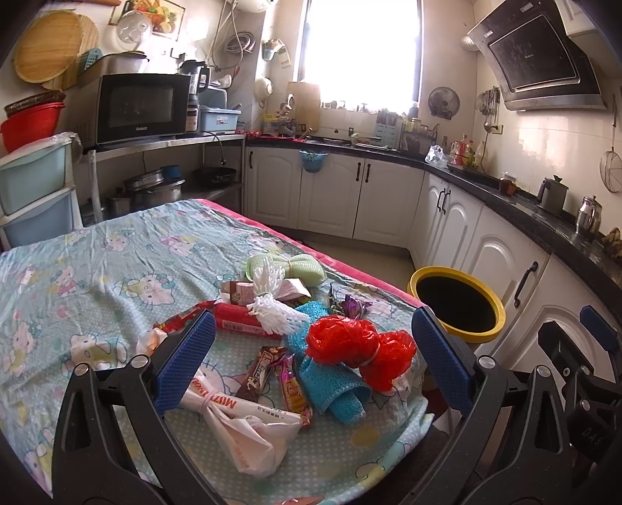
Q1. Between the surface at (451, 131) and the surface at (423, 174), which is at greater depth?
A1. the surface at (451, 131)

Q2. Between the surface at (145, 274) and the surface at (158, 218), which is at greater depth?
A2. the surface at (158, 218)

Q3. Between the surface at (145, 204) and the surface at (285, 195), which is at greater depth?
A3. the surface at (285, 195)

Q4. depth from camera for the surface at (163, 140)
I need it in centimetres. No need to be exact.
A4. 80 centimeters

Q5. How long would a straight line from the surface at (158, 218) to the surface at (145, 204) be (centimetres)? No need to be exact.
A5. 48 centimeters

